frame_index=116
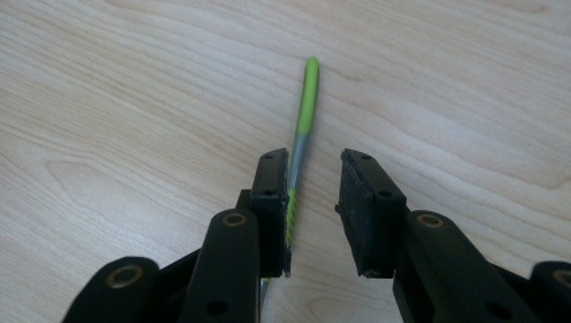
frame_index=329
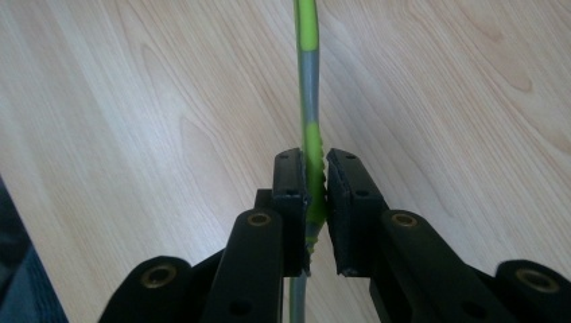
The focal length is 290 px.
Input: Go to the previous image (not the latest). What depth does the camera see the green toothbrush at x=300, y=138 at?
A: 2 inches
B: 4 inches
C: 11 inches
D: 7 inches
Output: D: 7 inches
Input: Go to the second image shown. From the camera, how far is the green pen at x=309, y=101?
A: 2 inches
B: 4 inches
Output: B: 4 inches
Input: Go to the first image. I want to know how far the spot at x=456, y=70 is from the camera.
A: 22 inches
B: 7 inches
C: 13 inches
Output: B: 7 inches
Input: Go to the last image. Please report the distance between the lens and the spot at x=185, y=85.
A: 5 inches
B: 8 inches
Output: B: 8 inches
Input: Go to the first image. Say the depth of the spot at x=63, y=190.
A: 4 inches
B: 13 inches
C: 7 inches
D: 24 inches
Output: C: 7 inches
